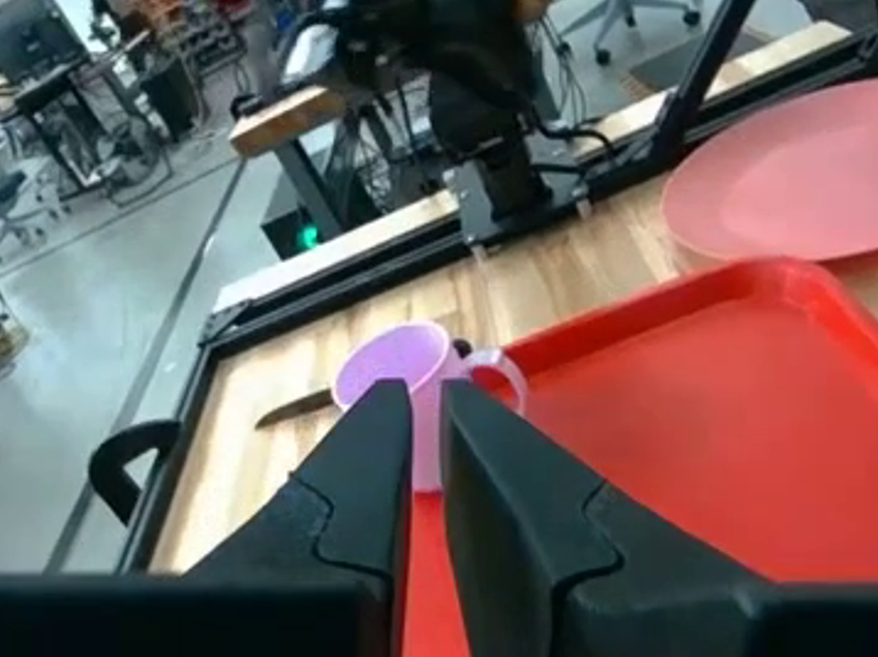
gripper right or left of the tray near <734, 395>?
left
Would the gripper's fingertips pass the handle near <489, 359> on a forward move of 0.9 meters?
yes
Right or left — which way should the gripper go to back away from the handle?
left
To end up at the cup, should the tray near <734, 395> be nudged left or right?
left
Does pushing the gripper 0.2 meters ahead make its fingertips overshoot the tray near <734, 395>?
no
